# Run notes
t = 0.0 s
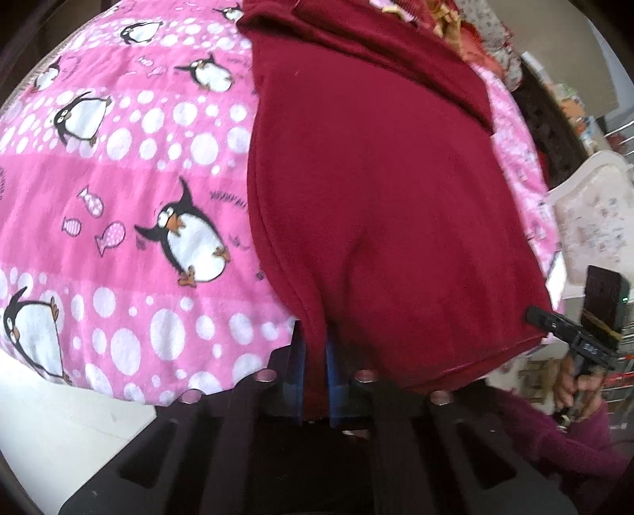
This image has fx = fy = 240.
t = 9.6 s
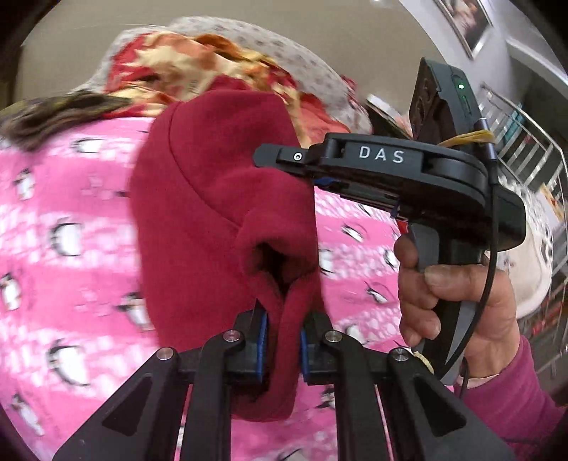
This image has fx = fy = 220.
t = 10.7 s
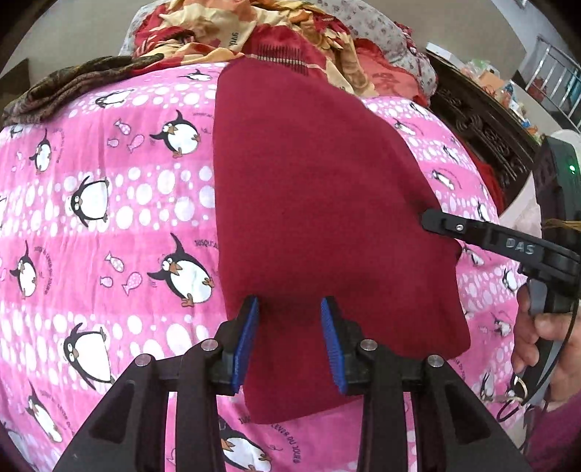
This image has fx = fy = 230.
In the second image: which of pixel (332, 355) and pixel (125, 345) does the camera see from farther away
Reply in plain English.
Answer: Pixel (125, 345).
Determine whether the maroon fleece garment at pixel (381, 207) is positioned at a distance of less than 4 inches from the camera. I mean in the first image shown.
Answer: no
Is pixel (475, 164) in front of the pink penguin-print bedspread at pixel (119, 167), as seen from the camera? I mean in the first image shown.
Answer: no
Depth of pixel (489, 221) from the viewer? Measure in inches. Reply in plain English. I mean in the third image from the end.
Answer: It's roughly 8.0 inches from the lens.
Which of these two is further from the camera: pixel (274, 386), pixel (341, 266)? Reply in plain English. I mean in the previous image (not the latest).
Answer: Pixel (341, 266), I'd say.
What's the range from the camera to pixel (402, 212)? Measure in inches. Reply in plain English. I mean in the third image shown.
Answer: 7.0 inches or so.
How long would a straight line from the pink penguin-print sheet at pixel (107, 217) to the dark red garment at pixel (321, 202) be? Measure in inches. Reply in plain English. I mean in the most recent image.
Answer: About 7.5 inches.
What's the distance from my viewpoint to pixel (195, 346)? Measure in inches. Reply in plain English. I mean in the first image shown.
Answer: About 4.1 inches.
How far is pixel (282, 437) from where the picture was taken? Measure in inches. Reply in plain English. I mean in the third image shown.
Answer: It's about 4.4 inches away.
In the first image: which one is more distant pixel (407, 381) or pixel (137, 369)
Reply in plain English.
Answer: Pixel (407, 381) is the farther one.
